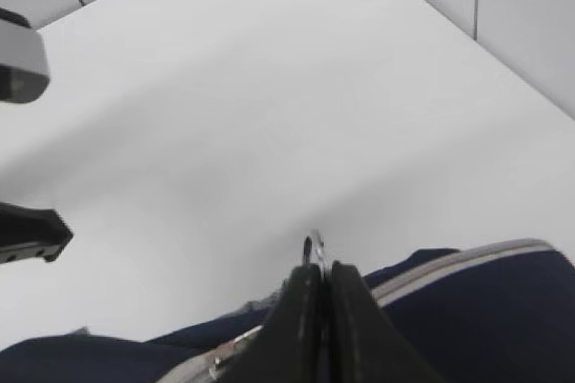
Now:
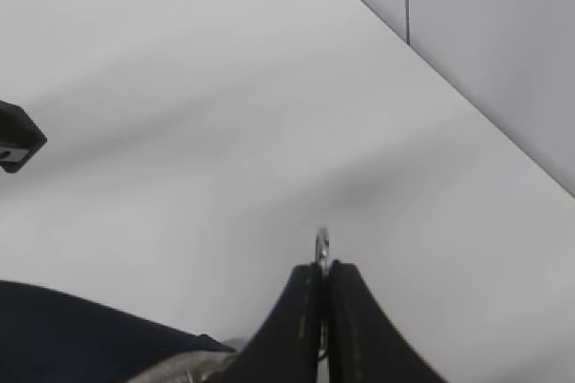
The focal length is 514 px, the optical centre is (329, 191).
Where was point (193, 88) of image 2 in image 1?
[289, 90]
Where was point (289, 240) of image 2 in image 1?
[400, 215]
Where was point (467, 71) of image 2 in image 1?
[535, 63]
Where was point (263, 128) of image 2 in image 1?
[358, 122]
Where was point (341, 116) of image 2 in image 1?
[425, 108]
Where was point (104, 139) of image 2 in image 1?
[221, 138]
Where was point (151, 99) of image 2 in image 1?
[254, 101]
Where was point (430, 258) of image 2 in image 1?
[522, 224]
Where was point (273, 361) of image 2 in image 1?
on the gripper
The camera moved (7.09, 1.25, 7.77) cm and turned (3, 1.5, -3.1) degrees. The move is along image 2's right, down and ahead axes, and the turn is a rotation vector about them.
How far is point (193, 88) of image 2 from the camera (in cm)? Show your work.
Same point in image 1: (289, 90)
Lens distortion: small
Corrected for the turn = (289, 90) rotated by (-3, -1.5, 3.1) degrees = (281, 115)
Disparity in x = 281 − 193 = 88 px
Pixels from centre = 281 − 329 = -48 px
Depth = (focal length × move right − pixels from centre × move ahead) / disparity = (514 × 7.09 − (-48) × 7.77) / 88 = (3644.26 − (-372.96)) / 88 = 4017.22 / 88 = 45.7 cm
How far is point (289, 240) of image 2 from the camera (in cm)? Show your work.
Same point in image 1: (400, 215)
Lens distortion: small
Corrected for the turn = (400, 215) rotated by (-3, -1.5, 3.1) degrees = (384, 245)
Disparity in x = 384 − 289 = 95 px
Pixels from centre = 384 − 329 = 55 px
Depth = (focal length × move right − pixels from centre × move ahead) / disparity = (514 × 7.09 − 55 × 7.77) / 95 = (3644.26 − 427.35) / 95 = 3216.91 / 95 = 33.9 cm
